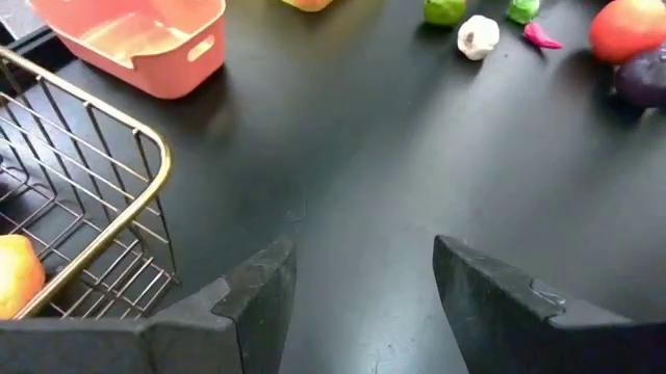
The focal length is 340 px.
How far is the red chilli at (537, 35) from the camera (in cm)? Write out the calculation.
Actual size ≈ 4.4 cm
Endpoints: (525, 25), (552, 48)
Apparent size = √((552 − 525)² + (48 − 25)²) = 35 px
Depth = focal length × actual size ÷ apparent size = 340 × 4.4 ÷ 35 = 42.7 cm
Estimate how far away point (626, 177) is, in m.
0.32
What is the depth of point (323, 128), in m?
0.31
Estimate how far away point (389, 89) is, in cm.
35.0
